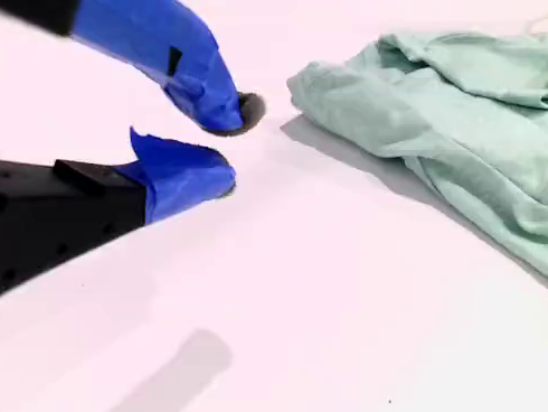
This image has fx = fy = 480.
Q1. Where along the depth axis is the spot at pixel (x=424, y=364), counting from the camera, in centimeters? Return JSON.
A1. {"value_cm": 12.2}

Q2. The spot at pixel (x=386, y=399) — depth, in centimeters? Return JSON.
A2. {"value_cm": 11.6}

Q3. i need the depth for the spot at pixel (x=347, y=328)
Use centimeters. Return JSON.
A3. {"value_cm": 13.4}

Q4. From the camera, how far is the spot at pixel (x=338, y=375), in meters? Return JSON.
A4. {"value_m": 0.123}

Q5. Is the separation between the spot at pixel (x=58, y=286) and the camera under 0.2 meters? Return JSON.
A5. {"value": true}

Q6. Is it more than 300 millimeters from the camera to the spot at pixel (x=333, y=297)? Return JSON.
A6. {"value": false}

